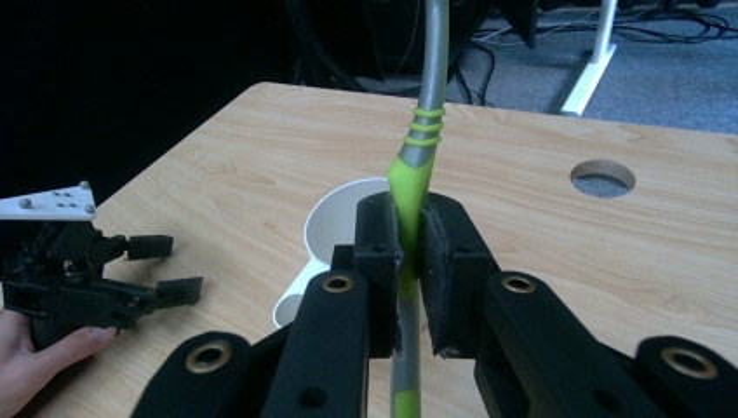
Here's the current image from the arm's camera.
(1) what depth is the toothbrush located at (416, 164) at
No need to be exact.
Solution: 4 inches.
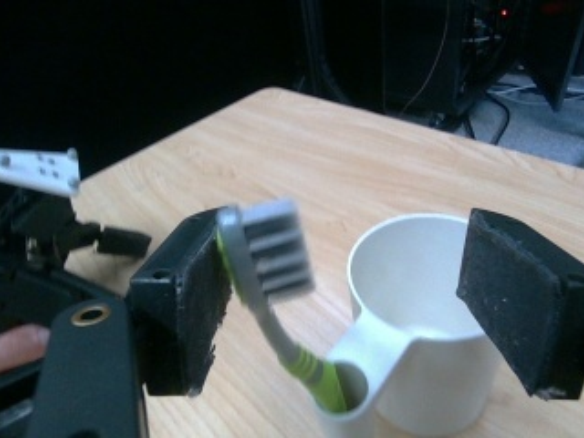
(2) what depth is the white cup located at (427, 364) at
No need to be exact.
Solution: 6 inches.
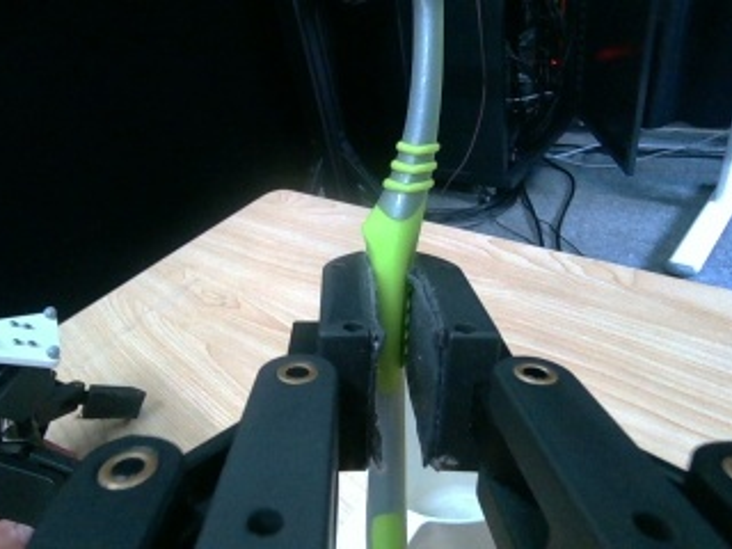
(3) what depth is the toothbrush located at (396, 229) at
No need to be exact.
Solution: 4 inches.
